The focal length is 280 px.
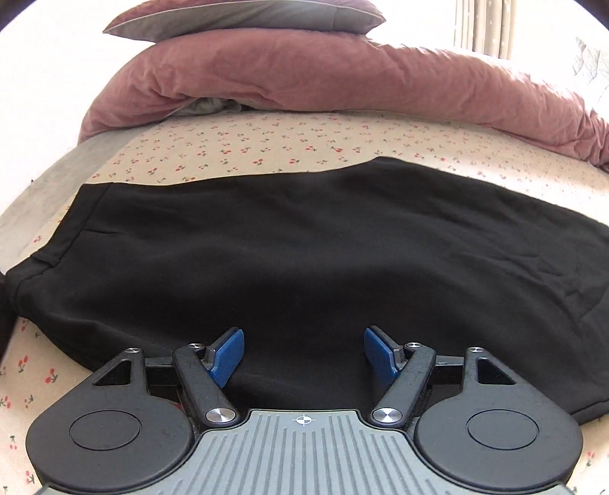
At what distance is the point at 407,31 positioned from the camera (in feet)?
5.432

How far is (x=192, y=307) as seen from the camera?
0.166m

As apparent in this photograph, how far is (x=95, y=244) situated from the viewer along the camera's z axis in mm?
199

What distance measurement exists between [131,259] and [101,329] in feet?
0.223

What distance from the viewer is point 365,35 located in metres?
0.466

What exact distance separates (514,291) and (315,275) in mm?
151

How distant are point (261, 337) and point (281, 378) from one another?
31 mm

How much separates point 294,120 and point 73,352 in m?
0.476

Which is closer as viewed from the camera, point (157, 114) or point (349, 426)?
point (349, 426)

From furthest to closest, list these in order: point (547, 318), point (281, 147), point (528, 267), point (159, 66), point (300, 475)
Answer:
1. point (159, 66)
2. point (281, 147)
3. point (528, 267)
4. point (547, 318)
5. point (300, 475)

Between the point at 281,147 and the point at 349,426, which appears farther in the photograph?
the point at 281,147

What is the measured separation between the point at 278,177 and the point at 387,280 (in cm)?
15.4

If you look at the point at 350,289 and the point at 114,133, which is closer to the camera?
the point at 350,289

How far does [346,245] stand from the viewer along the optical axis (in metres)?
0.207

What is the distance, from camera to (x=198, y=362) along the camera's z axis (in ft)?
0.284

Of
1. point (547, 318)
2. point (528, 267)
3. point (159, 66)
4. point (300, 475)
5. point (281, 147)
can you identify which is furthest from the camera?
point (159, 66)

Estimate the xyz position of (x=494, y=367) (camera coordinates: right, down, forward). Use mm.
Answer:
(64, 35, 76)

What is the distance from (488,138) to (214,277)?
0.602 meters

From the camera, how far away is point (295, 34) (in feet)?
1.415

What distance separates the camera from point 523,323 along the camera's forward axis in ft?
0.500

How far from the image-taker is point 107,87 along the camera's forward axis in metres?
0.477

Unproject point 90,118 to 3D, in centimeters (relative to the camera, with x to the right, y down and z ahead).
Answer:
(-53.2, -35.6, 48.5)

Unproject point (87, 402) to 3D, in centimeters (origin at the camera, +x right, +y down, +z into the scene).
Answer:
(-5.8, 3.7, 5.2)
